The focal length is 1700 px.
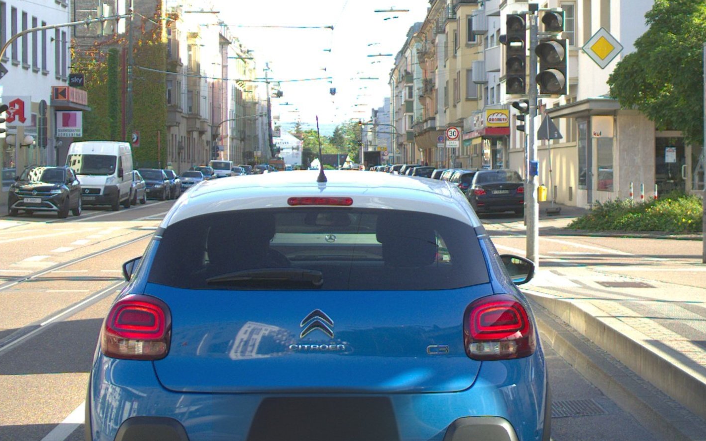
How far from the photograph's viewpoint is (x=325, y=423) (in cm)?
581

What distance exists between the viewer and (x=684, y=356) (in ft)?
35.1

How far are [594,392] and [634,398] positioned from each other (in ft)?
2.81

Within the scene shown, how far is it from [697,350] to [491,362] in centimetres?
536

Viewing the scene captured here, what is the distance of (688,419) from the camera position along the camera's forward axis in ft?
30.9

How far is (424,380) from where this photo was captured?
19.2ft

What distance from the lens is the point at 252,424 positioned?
5686mm

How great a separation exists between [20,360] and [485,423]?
8.04m

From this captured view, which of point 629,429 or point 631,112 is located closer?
point 629,429

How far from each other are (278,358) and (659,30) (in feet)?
143

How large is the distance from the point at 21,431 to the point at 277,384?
4179mm

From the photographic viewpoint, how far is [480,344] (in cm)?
597

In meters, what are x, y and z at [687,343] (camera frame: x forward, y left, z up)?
(11.49, -2.27, -0.82)

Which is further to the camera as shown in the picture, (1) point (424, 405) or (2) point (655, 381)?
(2) point (655, 381)

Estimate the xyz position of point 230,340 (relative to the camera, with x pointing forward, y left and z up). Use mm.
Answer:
(5857, 423, -409)

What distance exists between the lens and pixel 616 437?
31.4 feet

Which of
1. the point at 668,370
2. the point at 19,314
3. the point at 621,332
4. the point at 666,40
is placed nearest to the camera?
the point at 668,370

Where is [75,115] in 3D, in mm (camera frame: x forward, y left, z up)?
(71054, 11597, 4373)

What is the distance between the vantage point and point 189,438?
5.74m

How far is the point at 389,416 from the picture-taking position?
583cm

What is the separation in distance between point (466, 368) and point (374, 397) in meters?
0.34

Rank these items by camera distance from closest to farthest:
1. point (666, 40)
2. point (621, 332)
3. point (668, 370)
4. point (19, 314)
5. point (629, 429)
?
point (629, 429) → point (668, 370) → point (621, 332) → point (19, 314) → point (666, 40)

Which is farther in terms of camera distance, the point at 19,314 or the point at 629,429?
the point at 19,314
